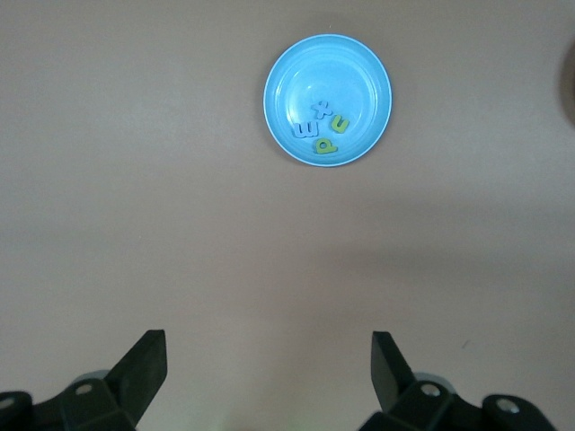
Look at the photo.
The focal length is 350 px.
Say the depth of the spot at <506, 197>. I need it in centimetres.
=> 59 centimetres
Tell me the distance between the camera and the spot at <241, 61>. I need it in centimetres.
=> 56 centimetres
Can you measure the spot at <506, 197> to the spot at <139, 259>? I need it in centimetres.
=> 65 centimetres
